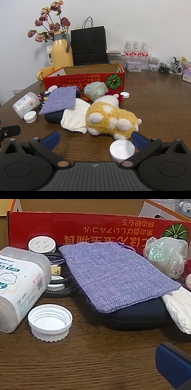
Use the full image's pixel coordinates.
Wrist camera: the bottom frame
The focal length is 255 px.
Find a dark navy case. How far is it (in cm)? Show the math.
Position in the image: (136, 317)
Endpoints: (107, 327), (166, 309)
Apparent span = √((166 - 107)² + (327 - 309)²) = 62 px
Physical span ≈ 6.3 cm
Distance from the camera = focal length × physical span / apparent span = 255 × 6.3 / 62 = 25.9 cm
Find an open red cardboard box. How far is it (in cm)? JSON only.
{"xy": [101, 232], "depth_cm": 40.5}
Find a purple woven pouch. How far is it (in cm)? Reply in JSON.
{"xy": [117, 276], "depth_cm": 28.0}
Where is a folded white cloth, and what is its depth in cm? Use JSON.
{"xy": [188, 310], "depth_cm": 24.6}
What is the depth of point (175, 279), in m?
0.355
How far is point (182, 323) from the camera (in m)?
0.231
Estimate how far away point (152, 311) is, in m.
0.247
